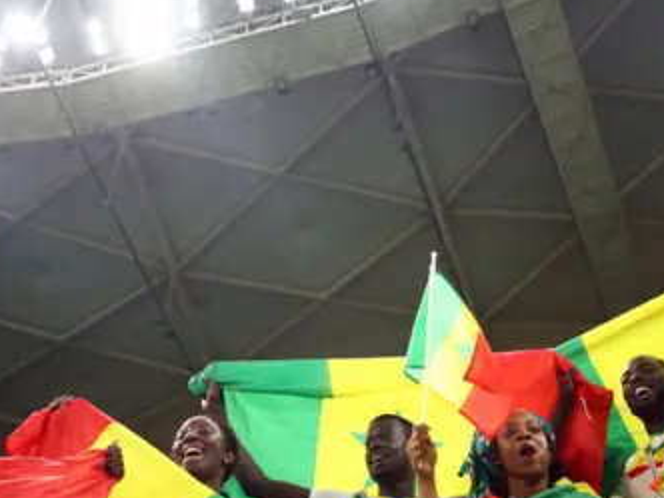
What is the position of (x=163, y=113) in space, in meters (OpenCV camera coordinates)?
(-1.82, -1.46, 12.00)

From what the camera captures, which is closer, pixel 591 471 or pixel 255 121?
pixel 591 471

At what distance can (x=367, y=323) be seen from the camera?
14636mm

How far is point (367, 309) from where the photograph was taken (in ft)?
47.4

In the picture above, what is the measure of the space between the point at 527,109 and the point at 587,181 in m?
1.07

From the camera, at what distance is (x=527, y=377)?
222 inches

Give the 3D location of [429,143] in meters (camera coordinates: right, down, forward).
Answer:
(1.10, -1.21, 12.93)

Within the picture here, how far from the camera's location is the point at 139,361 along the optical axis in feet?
48.9

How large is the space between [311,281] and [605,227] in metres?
3.69

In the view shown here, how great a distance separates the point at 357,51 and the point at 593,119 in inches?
98.6

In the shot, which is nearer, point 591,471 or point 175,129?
point 591,471

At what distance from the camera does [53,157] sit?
12.8m

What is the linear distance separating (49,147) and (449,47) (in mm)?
4605

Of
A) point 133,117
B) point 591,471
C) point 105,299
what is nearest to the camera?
point 591,471

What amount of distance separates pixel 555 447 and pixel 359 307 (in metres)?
9.67

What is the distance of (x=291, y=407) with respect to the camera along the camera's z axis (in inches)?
258

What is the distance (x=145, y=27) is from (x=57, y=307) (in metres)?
3.90

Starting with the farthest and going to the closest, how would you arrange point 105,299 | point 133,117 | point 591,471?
1. point 105,299
2. point 133,117
3. point 591,471

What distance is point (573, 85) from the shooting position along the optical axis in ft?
37.4

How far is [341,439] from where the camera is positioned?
6.33 metres

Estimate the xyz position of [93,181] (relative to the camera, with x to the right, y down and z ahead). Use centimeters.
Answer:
(-281, -80, 1303)

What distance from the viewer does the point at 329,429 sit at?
6432mm
